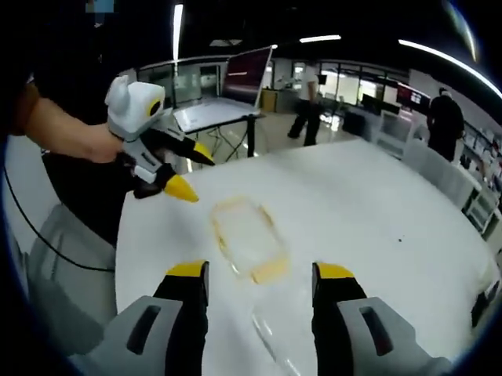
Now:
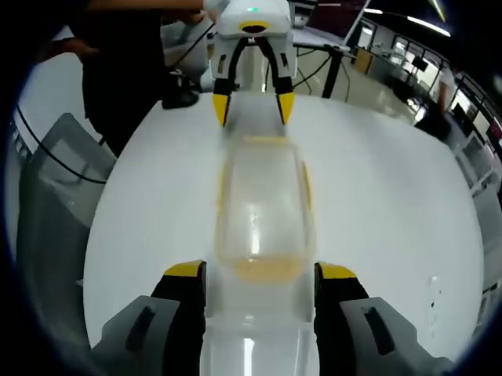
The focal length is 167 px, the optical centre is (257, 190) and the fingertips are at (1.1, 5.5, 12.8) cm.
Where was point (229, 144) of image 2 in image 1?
[207, 213]
